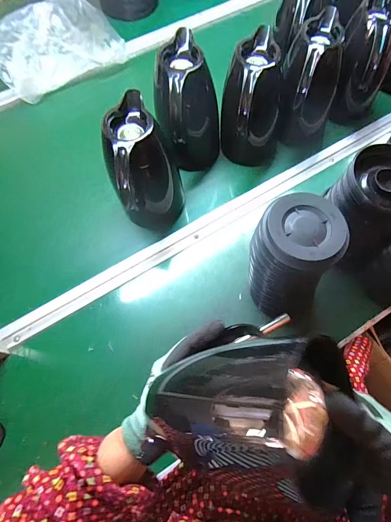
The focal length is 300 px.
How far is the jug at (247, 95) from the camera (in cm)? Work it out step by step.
Endpoints: (260, 25), (245, 166)
Actual span ≈ 28.1 cm
Apparent span = sqrt((260 - 245)^2 + (166 - 25)^2) = 142 px
Depth = focal length * actual span / apparent span = 300 * 28.1 / 142 = 59.4 cm
